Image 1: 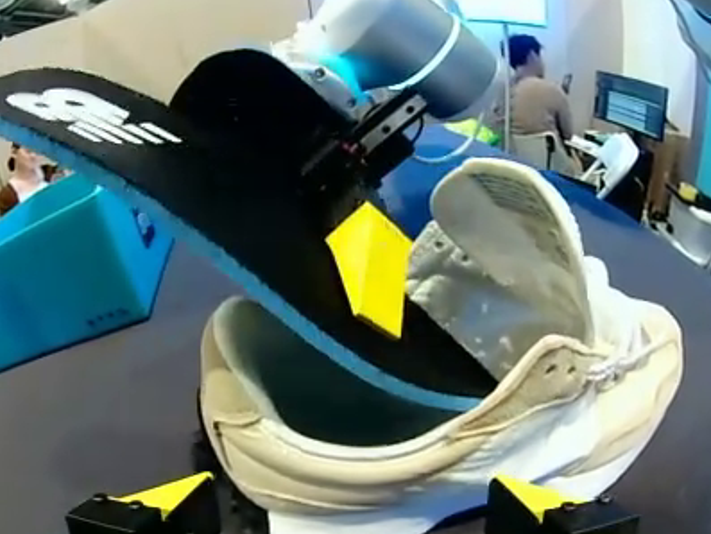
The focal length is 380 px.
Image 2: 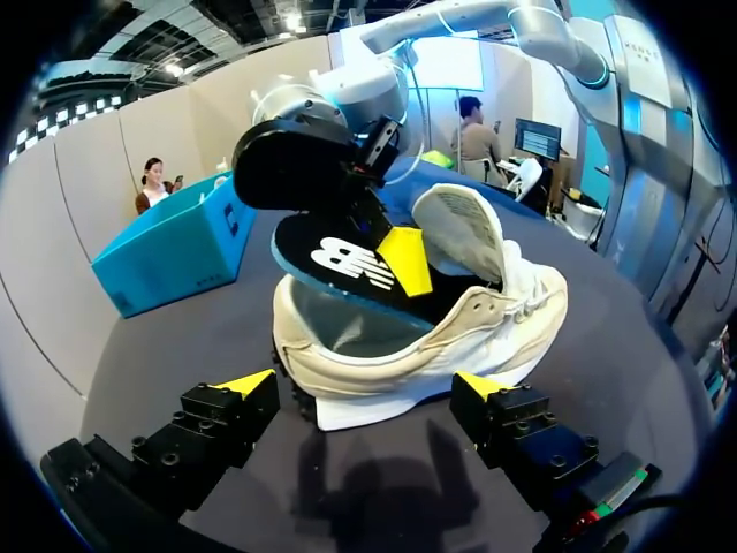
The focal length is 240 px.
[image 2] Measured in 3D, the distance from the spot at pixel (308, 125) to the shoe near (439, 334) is 17.0 centimetres.
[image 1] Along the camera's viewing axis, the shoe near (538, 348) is 10.8 centimetres out.
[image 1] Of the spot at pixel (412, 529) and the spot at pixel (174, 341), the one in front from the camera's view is the spot at pixel (412, 529).
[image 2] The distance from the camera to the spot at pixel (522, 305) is 14.9 centimetres.
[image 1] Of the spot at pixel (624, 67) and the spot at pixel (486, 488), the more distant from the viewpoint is the spot at pixel (624, 67).
